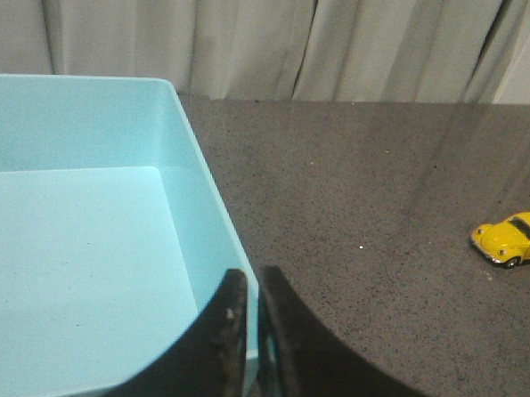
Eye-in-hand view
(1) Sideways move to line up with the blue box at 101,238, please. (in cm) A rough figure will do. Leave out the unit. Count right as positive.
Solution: -13
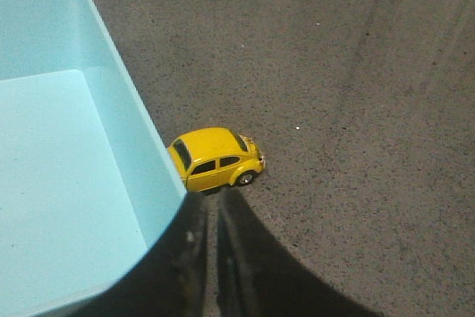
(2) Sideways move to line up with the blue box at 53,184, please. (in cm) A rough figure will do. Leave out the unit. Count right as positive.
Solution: -12
